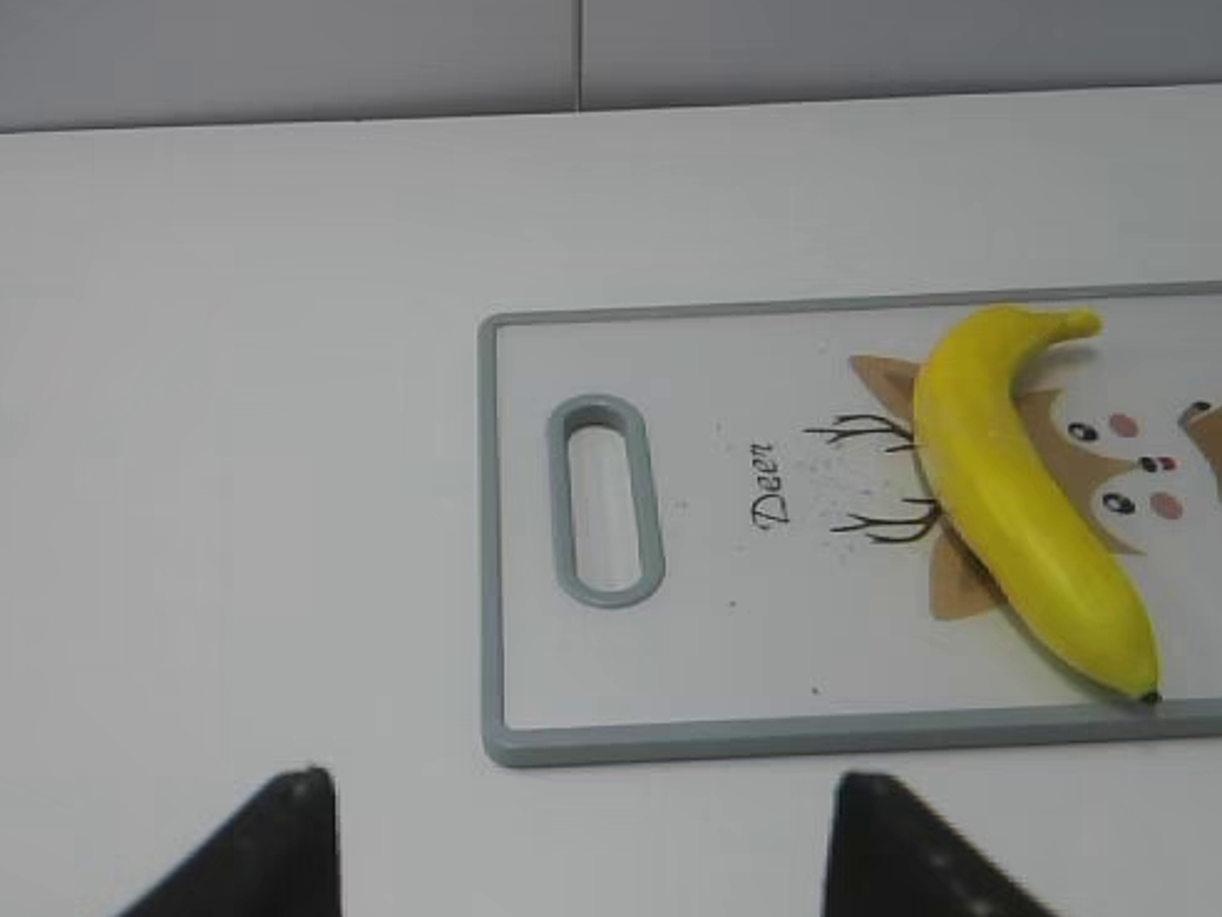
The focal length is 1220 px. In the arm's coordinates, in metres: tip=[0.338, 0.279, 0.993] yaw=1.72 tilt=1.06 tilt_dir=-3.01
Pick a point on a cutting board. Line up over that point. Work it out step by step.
Cutting board: at (801, 702)
Going straight down, the gripper lands: below the picture
Offset right in the picture: about 0.085 m
Offset up in the picture: about 0.171 m
Picture right, in the arm's axes = (cos(yaw), sin(yaw)) = (cos(1.72), sin(1.72)) = (-0.149, 0.989)
Picture up, in the arm's axes = (-sin(yaw), cos(yaw)) = (-0.989, -0.149)
Move = offset right * picture right + offset up * picture up = 0.085 * (-0.149, 0.989) + 0.171 * (-0.989, -0.149) = (-0.182, 0.059) m
Goal = tip + move = (0.338, 0.279) + (-0.182, 0.059) = (0.156, 0.338) m
Distance to move = sqrt((-0.182)^2 + 0.059^2) = 0.191 m
Lined up before moving (within 0.02 m)? 0.191 >= 0.02, so no
